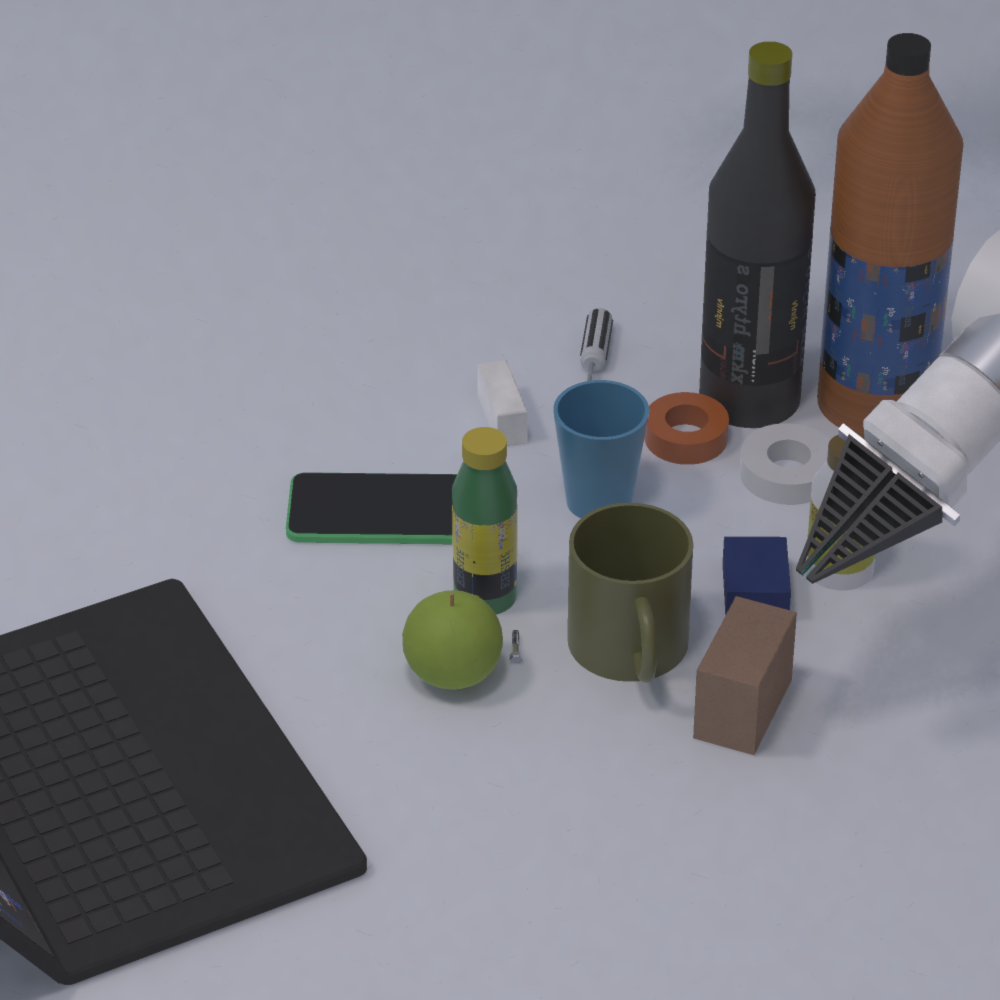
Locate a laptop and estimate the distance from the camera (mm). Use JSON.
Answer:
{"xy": [146, 789], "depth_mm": 2100}

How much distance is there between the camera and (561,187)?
264.2 centimetres

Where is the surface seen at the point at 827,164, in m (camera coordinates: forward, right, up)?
(2.667, 0.269, 0.275)

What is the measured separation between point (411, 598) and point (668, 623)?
7.69 inches

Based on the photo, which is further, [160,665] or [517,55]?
[517,55]

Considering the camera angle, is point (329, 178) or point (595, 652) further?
point (329, 178)

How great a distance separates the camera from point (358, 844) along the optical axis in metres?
2.065

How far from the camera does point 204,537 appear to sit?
90.93 inches

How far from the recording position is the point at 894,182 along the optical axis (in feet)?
7.379

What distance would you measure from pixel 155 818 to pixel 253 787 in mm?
67

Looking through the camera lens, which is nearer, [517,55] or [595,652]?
[595,652]

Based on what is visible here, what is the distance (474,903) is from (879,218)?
0.578 metres

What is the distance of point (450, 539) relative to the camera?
2299 millimetres

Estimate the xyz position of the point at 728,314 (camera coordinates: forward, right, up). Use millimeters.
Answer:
(2344, 165, 134)

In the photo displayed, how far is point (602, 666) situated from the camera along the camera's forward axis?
86.30 inches

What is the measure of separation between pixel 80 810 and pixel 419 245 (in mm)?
670

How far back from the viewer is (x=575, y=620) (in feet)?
7.182

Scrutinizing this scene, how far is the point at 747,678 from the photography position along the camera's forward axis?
6.906 ft
